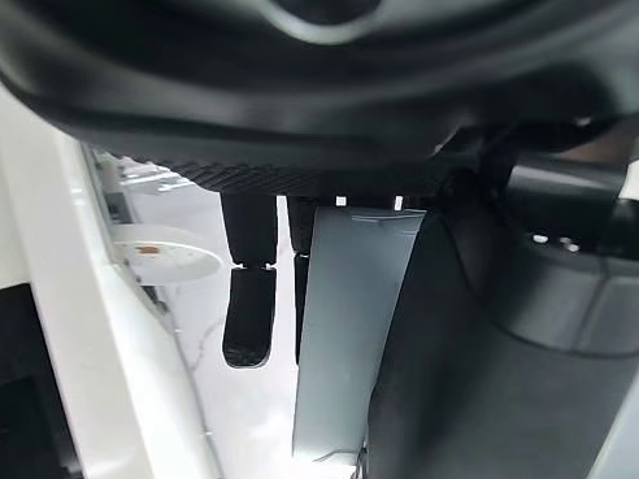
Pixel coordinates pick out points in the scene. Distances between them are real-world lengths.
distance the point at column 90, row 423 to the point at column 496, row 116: 32 cm
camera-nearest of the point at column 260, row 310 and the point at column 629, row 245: The point at column 629, row 245
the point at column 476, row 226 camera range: 6 cm
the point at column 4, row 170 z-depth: 33 cm
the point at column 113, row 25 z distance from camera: 5 cm
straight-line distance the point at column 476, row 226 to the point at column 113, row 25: 6 cm
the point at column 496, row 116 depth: 6 cm
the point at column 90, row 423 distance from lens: 28 cm
